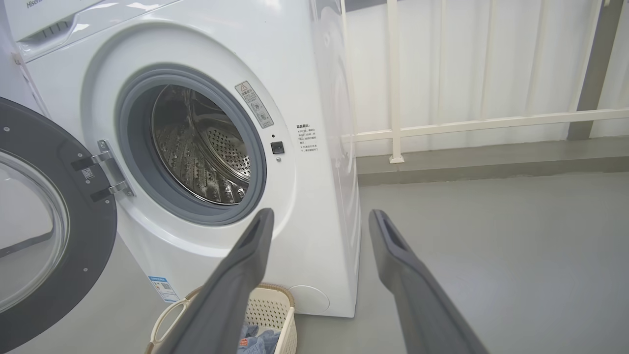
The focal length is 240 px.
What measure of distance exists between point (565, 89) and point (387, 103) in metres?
0.746

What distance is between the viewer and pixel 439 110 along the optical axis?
3.662ft

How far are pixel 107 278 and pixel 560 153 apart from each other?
1982 millimetres

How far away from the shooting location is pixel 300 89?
355mm

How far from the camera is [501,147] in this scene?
1209 mm

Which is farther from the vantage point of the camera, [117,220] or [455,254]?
[455,254]

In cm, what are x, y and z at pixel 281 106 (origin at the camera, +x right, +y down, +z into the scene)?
(-4.8, -10.9, 37.4)

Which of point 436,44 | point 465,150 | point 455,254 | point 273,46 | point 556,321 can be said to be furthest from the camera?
point 465,150

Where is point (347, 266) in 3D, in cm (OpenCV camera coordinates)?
(7.4, 18.4, 49.6)

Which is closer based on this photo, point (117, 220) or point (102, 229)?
point (102, 229)

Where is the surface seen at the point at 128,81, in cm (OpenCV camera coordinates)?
(-33.5, -17.5, 43.0)

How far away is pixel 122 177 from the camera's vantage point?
529mm

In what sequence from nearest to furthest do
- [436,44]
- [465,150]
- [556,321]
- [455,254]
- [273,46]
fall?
1. [273,46]
2. [556,321]
3. [455,254]
4. [436,44]
5. [465,150]

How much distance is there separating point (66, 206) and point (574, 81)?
1.721 meters

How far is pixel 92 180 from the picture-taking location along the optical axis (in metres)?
0.484

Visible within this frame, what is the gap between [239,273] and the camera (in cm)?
6.8

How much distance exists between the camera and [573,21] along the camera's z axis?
0.851 m

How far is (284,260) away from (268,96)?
1.114ft

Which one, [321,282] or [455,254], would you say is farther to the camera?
[455,254]

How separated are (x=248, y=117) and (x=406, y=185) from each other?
3.168ft

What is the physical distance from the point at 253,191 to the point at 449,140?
1180 millimetres

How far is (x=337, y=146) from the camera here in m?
0.439

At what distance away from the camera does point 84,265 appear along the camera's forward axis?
1.569 ft
